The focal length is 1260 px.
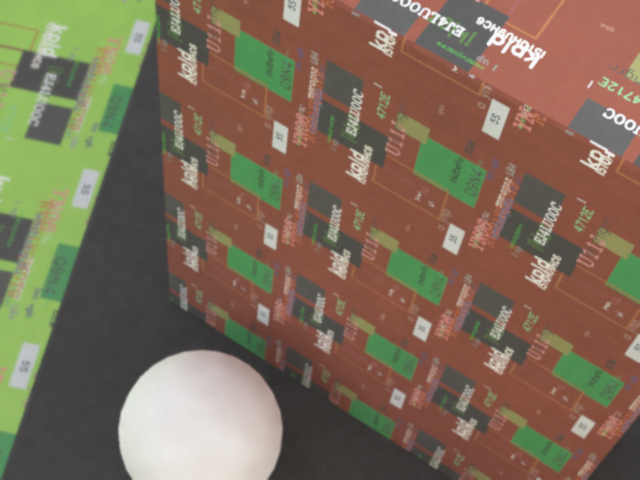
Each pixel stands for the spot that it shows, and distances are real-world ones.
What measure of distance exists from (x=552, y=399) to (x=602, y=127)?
0.397 ft

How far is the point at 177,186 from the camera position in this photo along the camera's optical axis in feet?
1.369

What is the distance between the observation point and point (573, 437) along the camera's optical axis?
39.1 centimetres

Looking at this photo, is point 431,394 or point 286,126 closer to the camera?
point 286,126

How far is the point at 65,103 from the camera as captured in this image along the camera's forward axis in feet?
4.329

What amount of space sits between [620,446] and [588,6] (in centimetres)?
23.1

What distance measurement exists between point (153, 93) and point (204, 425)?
0.603 feet

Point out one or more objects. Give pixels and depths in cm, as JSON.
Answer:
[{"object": "ball", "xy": [200, 421], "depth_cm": 41.4}]

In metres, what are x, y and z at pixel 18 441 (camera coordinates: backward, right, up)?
(-0.464, -0.111, -0.074)

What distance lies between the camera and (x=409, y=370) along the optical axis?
1.383 feet

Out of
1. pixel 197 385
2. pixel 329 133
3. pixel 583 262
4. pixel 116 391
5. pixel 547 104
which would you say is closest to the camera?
pixel 547 104

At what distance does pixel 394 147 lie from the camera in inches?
12.91

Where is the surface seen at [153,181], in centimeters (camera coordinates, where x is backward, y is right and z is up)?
(-52.4, -6.9, 2.4)

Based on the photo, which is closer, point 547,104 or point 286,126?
point 547,104

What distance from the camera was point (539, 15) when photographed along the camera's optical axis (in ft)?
0.982

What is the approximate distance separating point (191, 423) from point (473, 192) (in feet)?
0.466

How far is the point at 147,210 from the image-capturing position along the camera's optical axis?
51.7cm

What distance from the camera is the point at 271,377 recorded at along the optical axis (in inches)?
19.08
